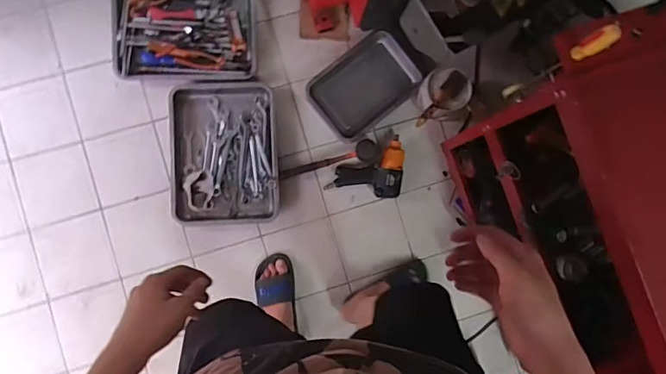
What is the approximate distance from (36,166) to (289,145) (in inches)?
27.97

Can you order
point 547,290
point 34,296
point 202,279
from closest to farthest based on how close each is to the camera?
point 547,290, point 202,279, point 34,296

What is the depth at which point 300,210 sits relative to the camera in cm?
140.6

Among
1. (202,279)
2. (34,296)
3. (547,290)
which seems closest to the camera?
(547,290)

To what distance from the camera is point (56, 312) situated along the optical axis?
1333 millimetres

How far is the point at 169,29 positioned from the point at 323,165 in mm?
570

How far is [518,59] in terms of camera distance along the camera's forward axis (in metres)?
1.391

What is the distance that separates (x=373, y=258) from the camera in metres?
1.405

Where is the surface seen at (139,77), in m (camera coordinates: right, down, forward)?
(-0.549, -0.312, 1.382)

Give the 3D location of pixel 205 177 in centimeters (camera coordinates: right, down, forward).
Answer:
(-34.8, -2.5, 133.2)

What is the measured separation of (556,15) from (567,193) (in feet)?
1.691

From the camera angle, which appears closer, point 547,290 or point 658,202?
point 547,290

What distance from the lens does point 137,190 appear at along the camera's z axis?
4.523ft

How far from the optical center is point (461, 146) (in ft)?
4.244

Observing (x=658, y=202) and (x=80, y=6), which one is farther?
(x=80, y=6)

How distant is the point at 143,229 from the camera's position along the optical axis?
1.366m

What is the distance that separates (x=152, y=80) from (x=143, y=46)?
3.77 inches

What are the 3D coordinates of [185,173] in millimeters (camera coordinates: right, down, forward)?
(-413, -38, 1369)

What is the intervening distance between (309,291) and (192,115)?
0.604 metres

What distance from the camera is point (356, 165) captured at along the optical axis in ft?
4.539

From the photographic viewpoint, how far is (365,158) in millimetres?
1380

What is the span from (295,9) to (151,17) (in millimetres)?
401

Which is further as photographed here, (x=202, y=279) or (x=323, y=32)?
(x=323, y=32)
